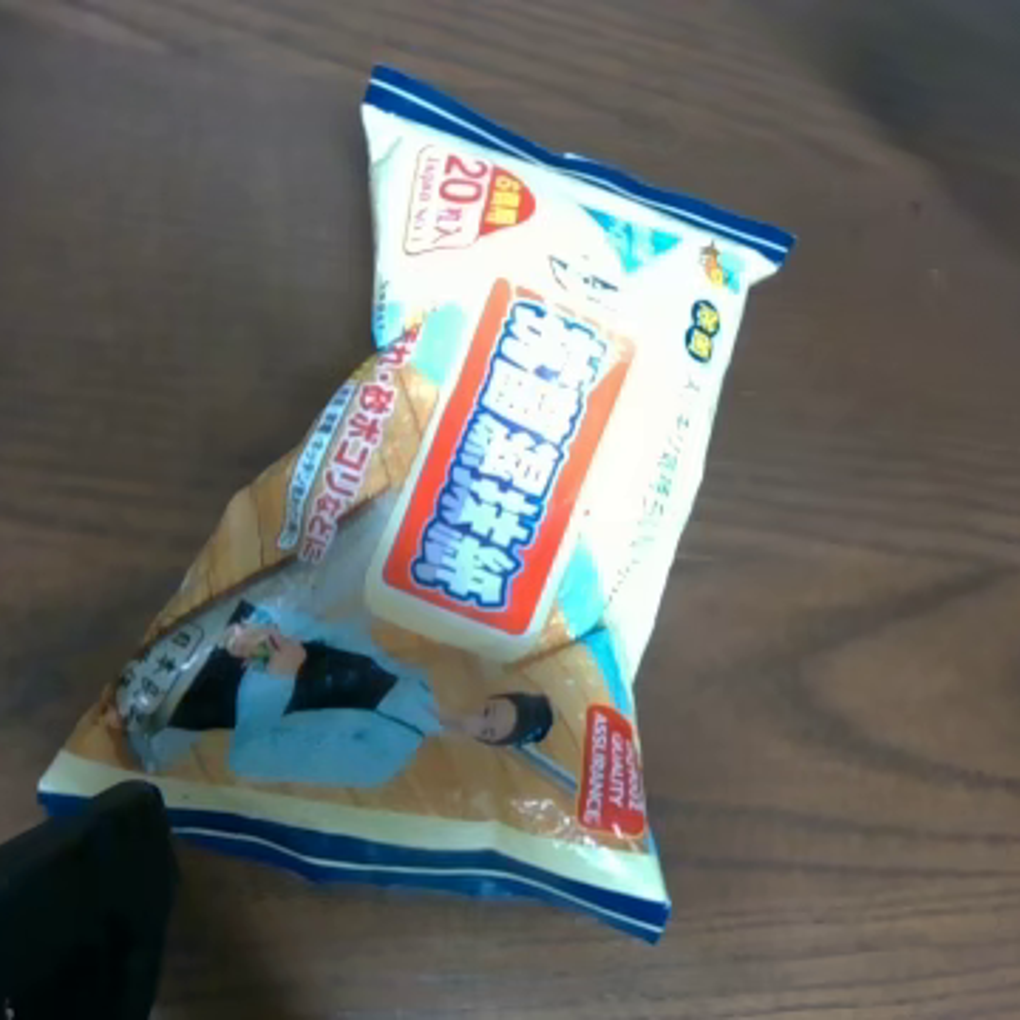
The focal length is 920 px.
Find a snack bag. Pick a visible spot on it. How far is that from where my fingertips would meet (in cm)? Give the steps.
Where the fingertips would meet: pixel (596, 836), depth ≈ 9.5 cm
Snack bag: pixel (366, 709), depth ≈ 20.4 cm
Ahead = object depth - fingertip depth = 20.4 - 9.5 = 10.9 cm
Right of the fingertips ≈ -5.2 cm
Down from the fingertips ≈ 1.0 cm
Straight-line distance = √(ahead² + right² + down²) = √(10.9² + (-5.2)² + 1.0²) = 12.1 cm
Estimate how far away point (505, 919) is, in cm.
22.3
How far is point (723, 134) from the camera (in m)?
0.369
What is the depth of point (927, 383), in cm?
34.2
